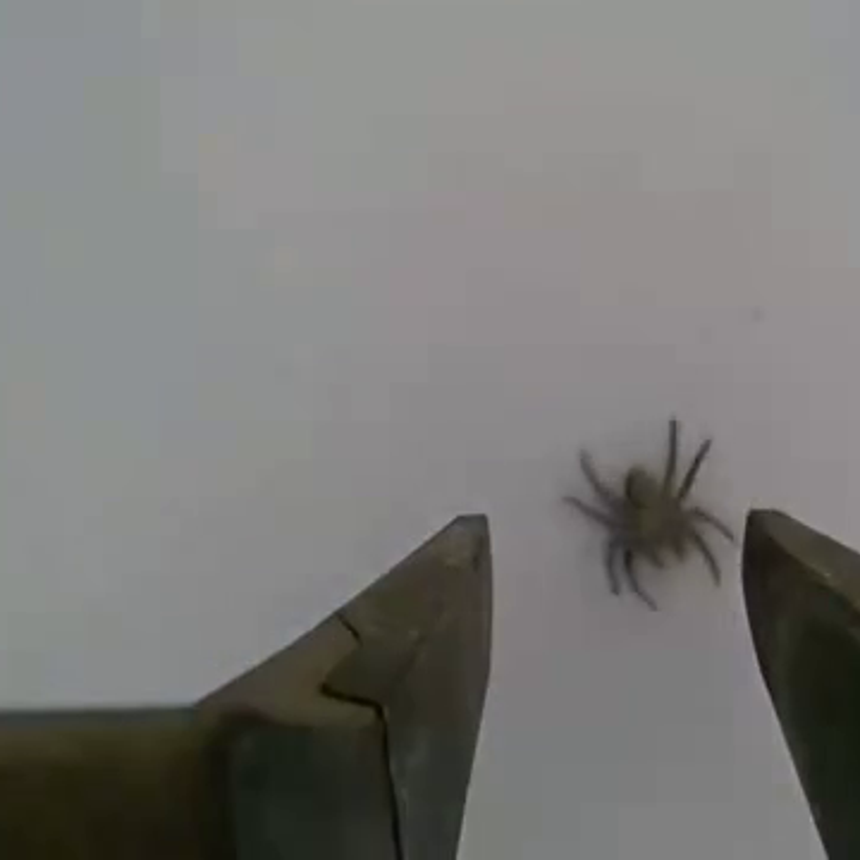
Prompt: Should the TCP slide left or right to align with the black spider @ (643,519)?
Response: right

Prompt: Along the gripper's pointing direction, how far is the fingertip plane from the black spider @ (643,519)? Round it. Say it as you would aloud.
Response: four centimetres

